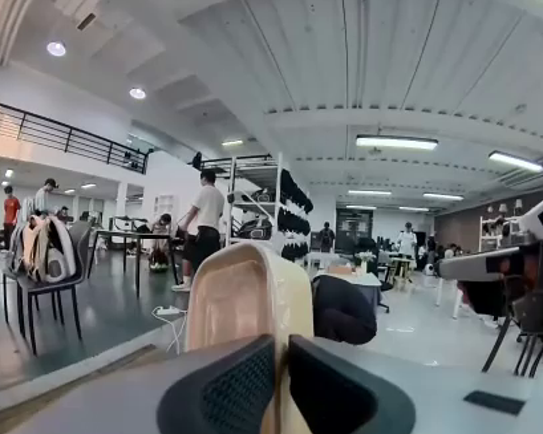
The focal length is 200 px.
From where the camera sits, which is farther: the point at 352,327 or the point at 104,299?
the point at 104,299

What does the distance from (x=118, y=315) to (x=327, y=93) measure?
3413 millimetres

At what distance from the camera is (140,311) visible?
1.630 m

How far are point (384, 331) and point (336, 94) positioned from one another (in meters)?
3.062

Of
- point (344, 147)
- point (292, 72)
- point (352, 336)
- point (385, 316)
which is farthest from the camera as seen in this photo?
point (344, 147)

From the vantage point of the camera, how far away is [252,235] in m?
2.342

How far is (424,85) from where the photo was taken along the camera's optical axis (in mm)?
1786

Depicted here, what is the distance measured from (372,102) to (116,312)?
3816mm

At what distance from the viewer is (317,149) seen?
4.083 metres

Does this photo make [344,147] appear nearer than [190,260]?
No

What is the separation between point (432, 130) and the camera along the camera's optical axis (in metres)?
2.265

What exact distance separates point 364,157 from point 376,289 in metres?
3.188

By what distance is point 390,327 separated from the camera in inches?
83.07

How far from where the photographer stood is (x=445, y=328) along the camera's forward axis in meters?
1.879

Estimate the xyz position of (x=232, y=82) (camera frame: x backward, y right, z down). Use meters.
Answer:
(-2.106, -0.443, -1.549)

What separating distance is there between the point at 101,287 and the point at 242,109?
2967mm

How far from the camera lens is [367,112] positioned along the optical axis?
2.480 m

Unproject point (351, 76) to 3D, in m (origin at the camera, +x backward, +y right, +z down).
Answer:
(-2.014, 0.897, -1.650)

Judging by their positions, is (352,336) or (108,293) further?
(108,293)

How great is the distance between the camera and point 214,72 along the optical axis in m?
1.842

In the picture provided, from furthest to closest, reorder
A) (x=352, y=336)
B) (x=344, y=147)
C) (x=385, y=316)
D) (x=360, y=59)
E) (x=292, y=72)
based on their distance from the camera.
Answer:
1. (x=344, y=147)
2. (x=385, y=316)
3. (x=292, y=72)
4. (x=360, y=59)
5. (x=352, y=336)

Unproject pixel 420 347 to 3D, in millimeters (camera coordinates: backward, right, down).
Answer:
(-1557, 1585, 1348)

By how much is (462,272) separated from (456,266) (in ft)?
0.038
